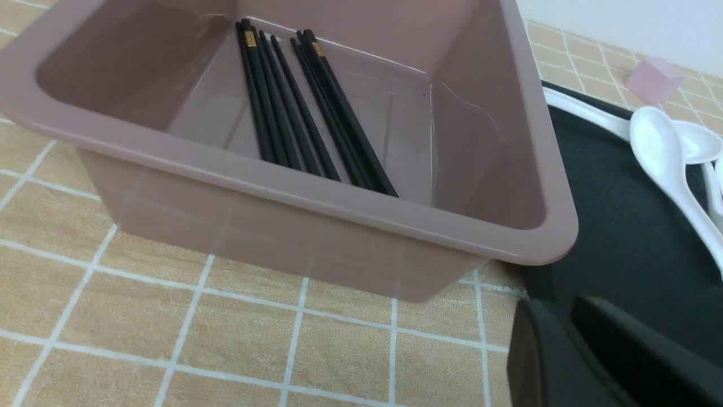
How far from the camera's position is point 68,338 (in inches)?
8.11

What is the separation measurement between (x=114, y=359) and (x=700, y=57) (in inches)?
28.07

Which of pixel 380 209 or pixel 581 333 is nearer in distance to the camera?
pixel 581 333

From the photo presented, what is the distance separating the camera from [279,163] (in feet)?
1.00

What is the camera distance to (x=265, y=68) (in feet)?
1.21

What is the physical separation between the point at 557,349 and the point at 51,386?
0.612 ft

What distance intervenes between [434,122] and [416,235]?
8.97 inches

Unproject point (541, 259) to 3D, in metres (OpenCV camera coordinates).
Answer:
(0.065, 0.018, 0.188)

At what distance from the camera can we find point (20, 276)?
21.7 cm

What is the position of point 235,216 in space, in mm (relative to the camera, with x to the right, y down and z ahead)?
(-53, 3, 210)

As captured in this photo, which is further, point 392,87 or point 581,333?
point 392,87

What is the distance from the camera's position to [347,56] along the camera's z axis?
42.2 centimetres

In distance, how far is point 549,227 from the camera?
0.20 meters

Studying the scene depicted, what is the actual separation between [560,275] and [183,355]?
22.0cm

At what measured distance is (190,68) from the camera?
33.4cm

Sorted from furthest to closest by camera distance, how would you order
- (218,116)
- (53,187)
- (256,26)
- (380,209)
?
(256,26) → (218,116) → (53,187) → (380,209)

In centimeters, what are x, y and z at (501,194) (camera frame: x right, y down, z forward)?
(7.0, -0.8, 25.8)

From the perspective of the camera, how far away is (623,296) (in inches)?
12.54

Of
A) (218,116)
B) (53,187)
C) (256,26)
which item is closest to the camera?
(53,187)

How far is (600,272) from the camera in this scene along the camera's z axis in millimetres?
328

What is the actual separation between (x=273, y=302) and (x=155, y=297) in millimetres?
52

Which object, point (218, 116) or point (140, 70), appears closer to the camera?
point (140, 70)

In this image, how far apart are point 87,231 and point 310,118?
6.17 inches
